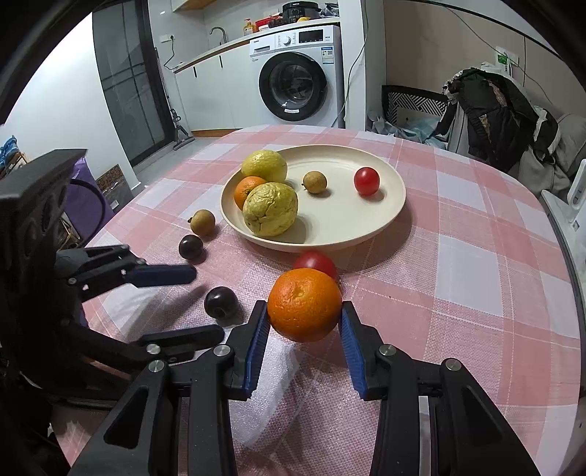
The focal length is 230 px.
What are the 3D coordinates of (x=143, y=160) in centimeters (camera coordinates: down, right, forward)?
(-108.9, -188.1, 199.1)

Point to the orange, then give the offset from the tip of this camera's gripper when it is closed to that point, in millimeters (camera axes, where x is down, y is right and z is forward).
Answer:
[303, 304], offset (-11, -1, -22)

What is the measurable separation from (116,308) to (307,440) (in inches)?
8.61

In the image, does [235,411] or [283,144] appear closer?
[235,411]

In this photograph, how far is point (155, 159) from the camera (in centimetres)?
208.1

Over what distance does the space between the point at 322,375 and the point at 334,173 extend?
0.783 ft

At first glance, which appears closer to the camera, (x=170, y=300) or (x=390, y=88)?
(x=170, y=300)

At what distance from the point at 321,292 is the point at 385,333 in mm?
68

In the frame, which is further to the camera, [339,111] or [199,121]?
[199,121]

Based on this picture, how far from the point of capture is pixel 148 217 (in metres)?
0.272

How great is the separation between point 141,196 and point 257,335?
0.387 metres

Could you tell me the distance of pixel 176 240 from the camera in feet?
0.753

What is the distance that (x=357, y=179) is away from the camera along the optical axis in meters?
0.231

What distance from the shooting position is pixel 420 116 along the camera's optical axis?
157.8 centimetres

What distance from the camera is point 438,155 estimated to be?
12.59 inches

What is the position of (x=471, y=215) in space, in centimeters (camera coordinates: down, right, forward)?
(-4.4, 20.4, 21.4)

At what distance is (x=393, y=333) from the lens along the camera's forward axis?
0.461ft

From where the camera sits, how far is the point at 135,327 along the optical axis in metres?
0.157
